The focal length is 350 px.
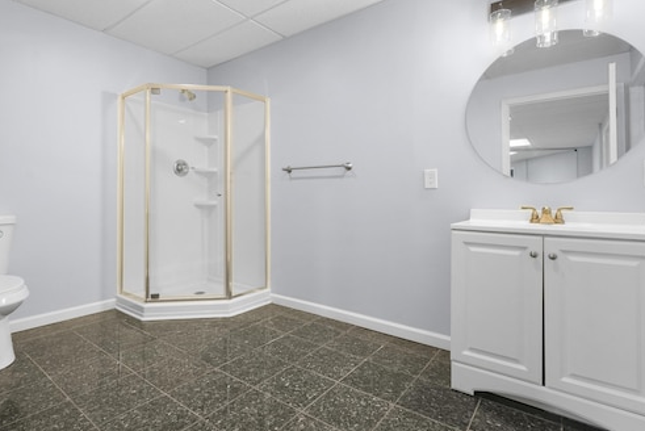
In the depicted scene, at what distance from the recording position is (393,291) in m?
2.45

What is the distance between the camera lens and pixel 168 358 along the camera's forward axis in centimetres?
204

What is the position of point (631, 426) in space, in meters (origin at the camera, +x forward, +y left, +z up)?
(1.45, -1.15, -0.78)

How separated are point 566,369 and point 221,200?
8.28 ft

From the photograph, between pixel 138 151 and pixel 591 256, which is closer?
pixel 591 256

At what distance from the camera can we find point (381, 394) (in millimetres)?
1749

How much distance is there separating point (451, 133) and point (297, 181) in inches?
49.6

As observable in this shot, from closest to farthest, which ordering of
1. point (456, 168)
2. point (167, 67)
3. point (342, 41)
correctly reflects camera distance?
point (456, 168) → point (342, 41) → point (167, 67)

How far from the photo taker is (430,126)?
2.24m

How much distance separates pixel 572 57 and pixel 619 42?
180 mm

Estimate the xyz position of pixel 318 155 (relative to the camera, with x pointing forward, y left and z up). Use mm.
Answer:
(2780, 38, 478)

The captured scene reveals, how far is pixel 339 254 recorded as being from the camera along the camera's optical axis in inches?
106

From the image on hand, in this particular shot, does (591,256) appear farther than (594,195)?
No

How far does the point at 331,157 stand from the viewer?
106 inches

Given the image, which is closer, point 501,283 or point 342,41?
point 501,283

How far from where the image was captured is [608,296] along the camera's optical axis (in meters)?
1.47

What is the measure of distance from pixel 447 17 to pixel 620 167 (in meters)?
1.23

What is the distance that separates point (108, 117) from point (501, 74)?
9.41 feet

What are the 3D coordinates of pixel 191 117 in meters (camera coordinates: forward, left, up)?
(3.20, 1.23, 0.92)

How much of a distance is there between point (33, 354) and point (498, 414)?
2.49 meters

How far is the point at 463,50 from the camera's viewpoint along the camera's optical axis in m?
2.10

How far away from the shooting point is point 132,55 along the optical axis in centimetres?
292

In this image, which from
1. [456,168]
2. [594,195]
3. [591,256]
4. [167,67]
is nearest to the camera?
[591,256]
